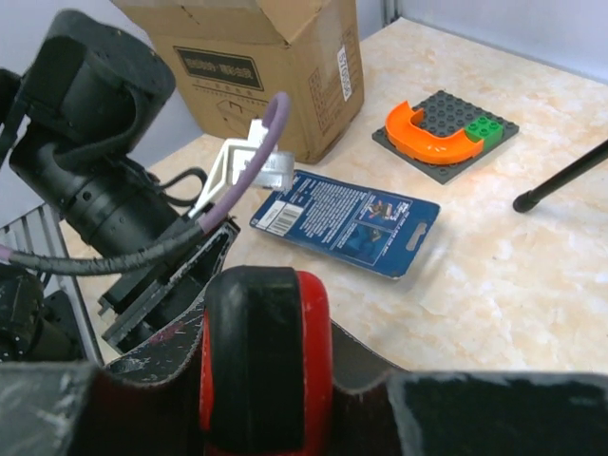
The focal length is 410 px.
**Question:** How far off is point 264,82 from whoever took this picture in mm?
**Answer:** 488 millimetres.

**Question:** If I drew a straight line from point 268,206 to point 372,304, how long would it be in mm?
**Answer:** 176 millimetres.

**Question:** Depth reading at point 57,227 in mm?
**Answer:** 606 millimetres.

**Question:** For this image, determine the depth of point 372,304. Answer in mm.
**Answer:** 425 millimetres.

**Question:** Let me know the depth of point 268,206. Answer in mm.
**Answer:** 508 millimetres.

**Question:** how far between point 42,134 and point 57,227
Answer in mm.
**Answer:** 433 millimetres.

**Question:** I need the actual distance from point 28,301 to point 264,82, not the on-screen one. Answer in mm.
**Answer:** 346 millimetres.

